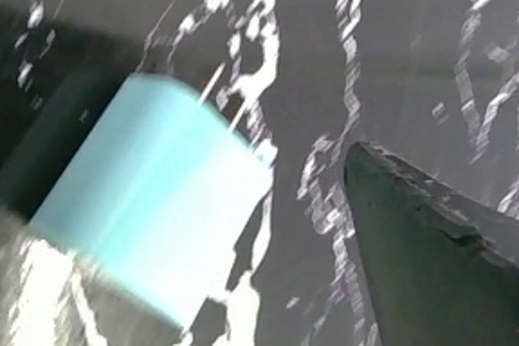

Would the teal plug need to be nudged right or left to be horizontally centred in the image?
right
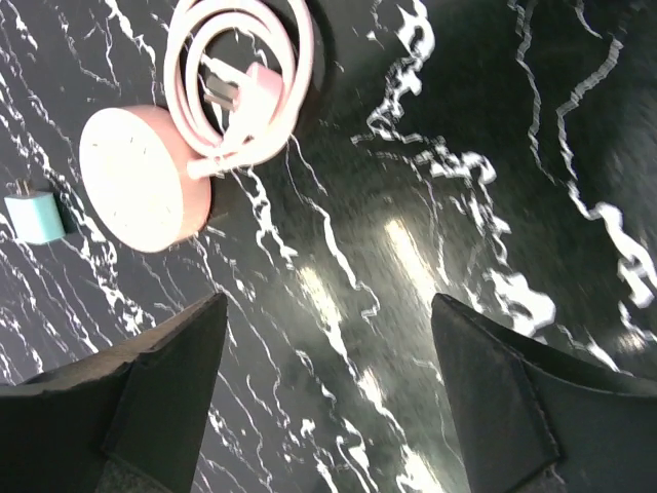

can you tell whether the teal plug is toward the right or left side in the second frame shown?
left
